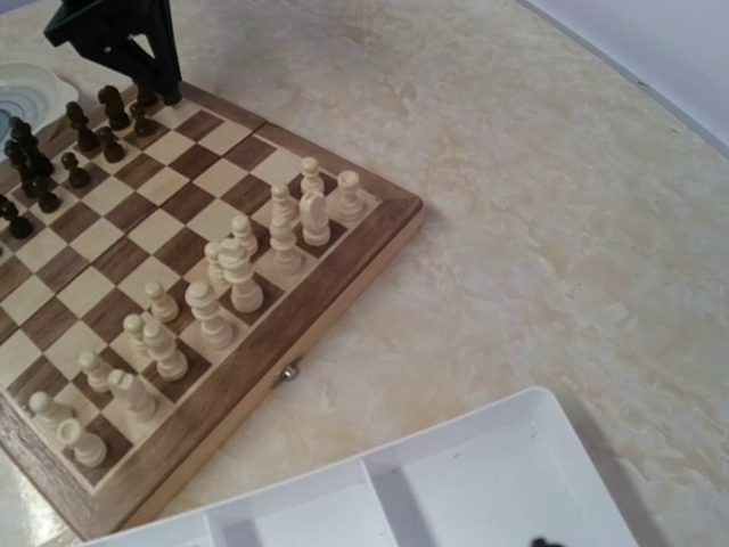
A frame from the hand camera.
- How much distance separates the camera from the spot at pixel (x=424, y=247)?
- Roughly 39.3 cm
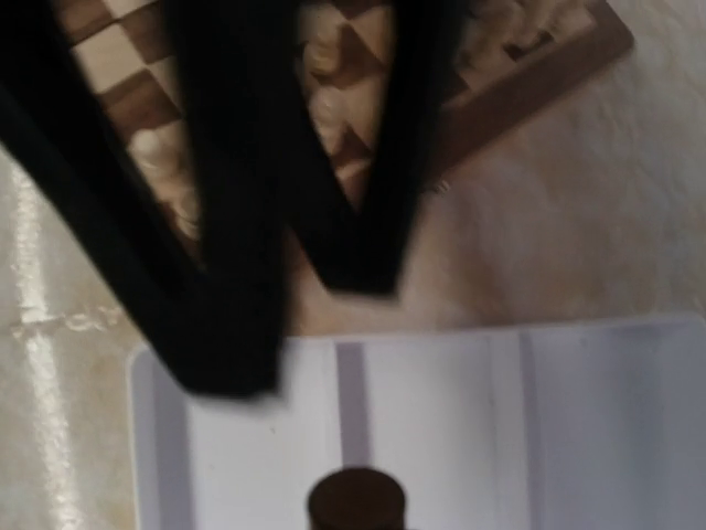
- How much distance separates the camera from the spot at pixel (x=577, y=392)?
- Roughly 26.7 cm
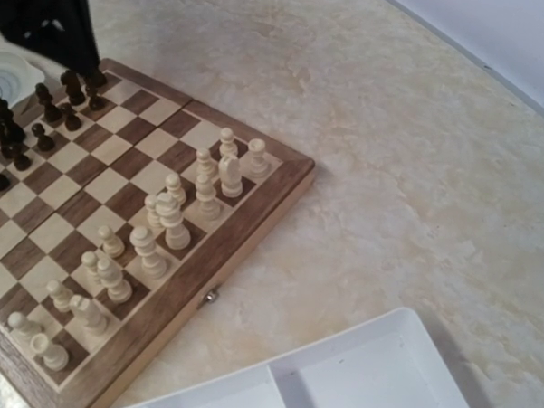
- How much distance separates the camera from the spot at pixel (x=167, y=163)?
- Roughly 39.4 cm
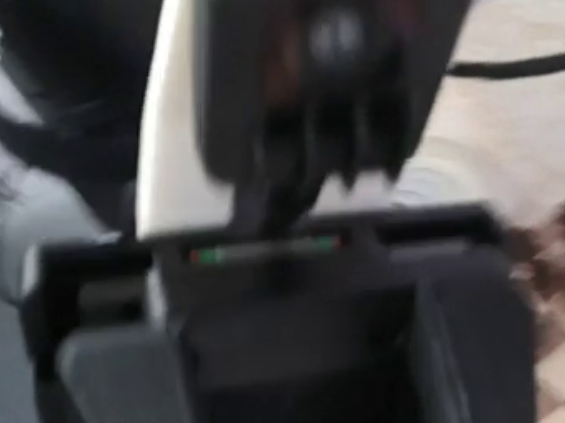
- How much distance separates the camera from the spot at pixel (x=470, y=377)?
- Roughly 14.0 cm
